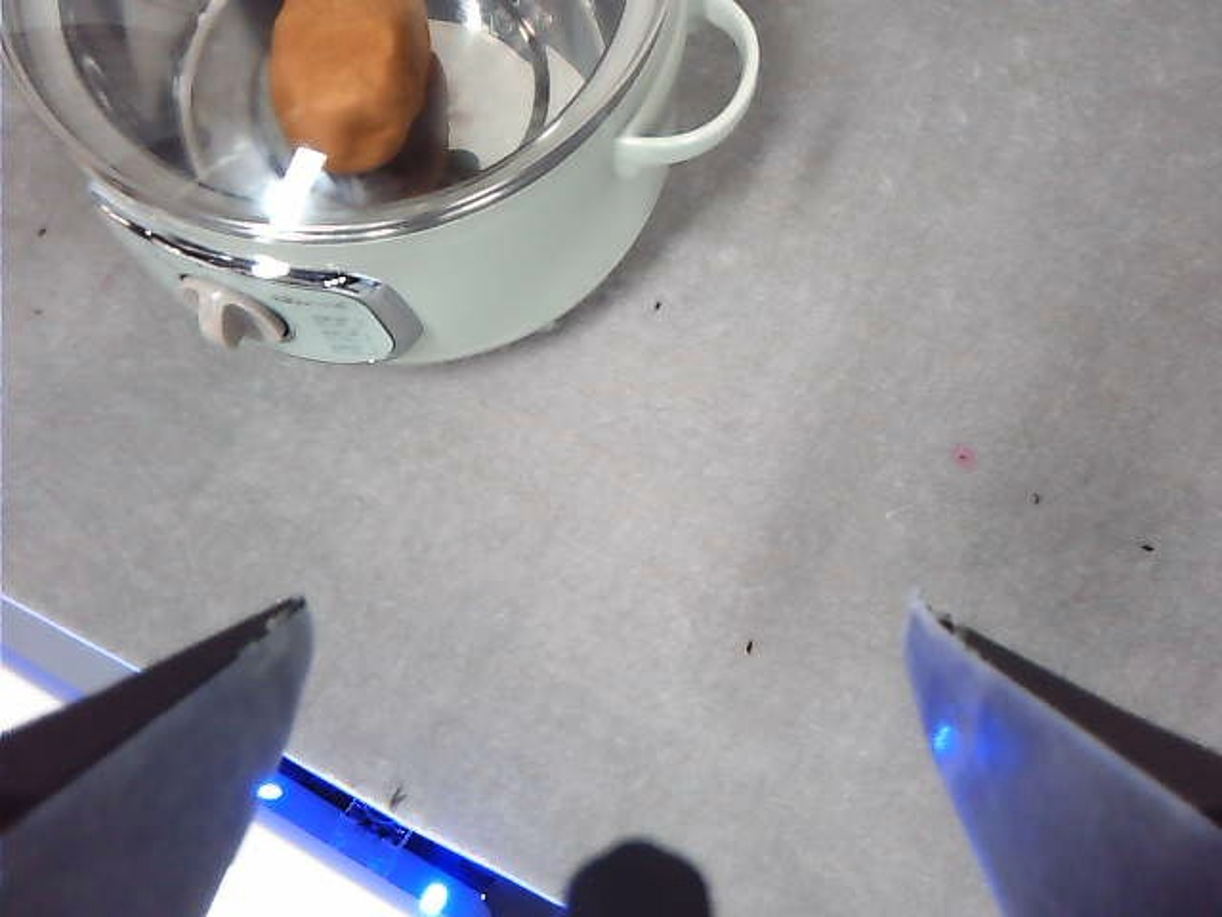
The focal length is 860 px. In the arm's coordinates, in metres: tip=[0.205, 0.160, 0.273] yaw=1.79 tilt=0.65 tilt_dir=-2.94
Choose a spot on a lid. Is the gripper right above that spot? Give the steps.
Lid: pixel (155, 90)
Where the gripper would land: (615, 691)
Gap right in the image ≈ -0.192 m
Gap up in the image ≈ 0.235 m
Image right, in the arm's axes = (cos(yaw), sin(yaw)) = (cos(1.79), sin(1.79)) = (-0.217, 0.976)
Image up, in the arm's axes = (-sin(yaw), cos(yaw)) = (-0.976, -0.217)
Move = gap right · image right + gap up · image up = -0.192 · (-0.217, 0.976) + 0.235 · (-0.976, -0.217) = (-0.188, -0.238) m
Goal = tip + move = (0.205, 0.160) + (-0.188, -0.238) = (0.017, -0.078) m
Length of the move = √((-0.188)² + (-0.238)²) = 0.303 m
Lined up (within 0.02 m)? 0.303 ≥ 0.02, so no
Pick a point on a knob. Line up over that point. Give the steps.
Knob: pixel (231, 316)
Where the gripper would land: (615, 691)
Gap right in the image ≈ -0.142 m
Gap up in the image ≈ 0.130 m
Image right, in the arm's axes = (cos(yaw), sin(yaw)) = (cos(1.79), sin(1.79)) = (-0.217, 0.976)
Image up, in the arm's axes = (-sin(yaw), cos(yaw)) = (-0.976, -0.217)
Move = gap right · image right + gap up · image up = -0.142 · (-0.217, 0.976) + 0.130 · (-0.976, -0.217) = (-0.096, -0.167) m
Goal = tip + move = (0.205, 0.160) + (-0.096, -0.167) = (0.109, -0.007) m
Length of the move = √((-0.096)² + (-0.167)²) = 0.193 m
Lined up to begin with (within 0.02 m)? 0.193 ≥ 0.02, so no
